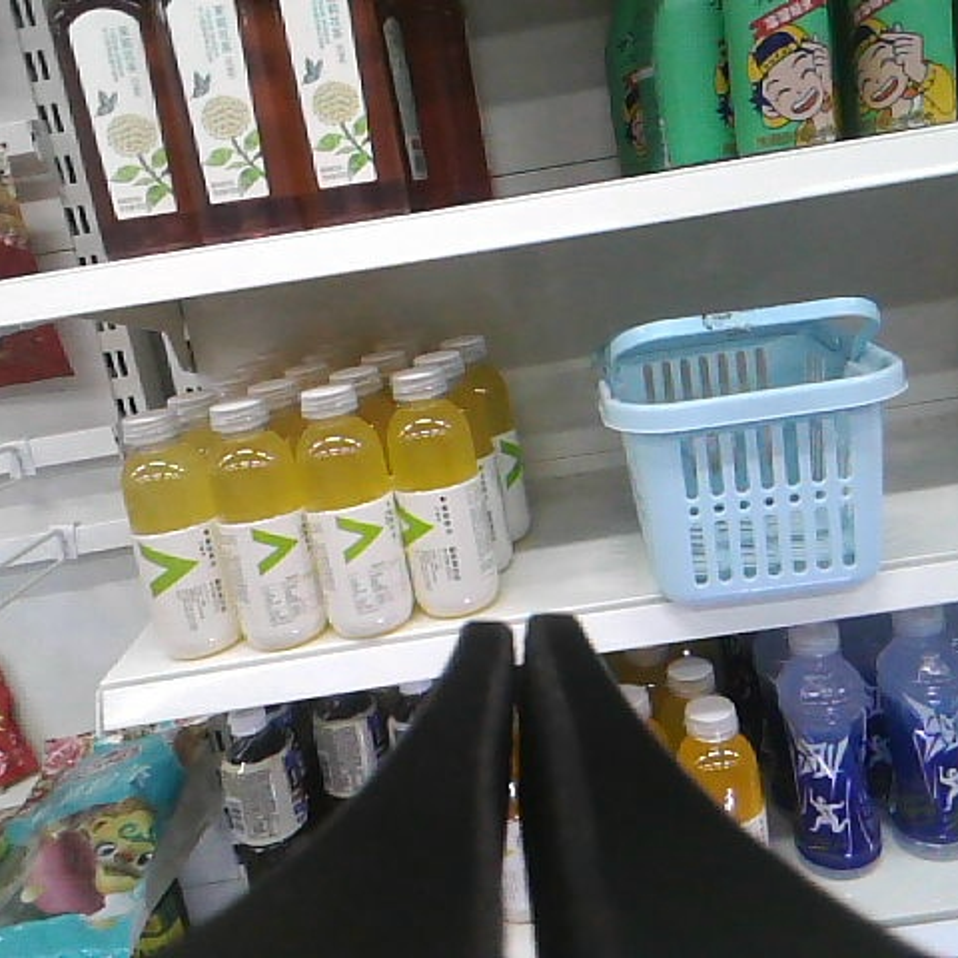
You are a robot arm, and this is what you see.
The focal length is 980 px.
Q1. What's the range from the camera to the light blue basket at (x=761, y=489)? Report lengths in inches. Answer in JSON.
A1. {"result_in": 25.6}

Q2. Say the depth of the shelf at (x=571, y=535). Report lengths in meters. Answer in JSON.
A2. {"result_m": 0.866}

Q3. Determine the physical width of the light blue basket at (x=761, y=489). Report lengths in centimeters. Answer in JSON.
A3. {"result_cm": 16.5}

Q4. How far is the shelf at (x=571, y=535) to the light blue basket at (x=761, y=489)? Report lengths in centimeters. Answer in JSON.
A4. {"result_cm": 24.9}

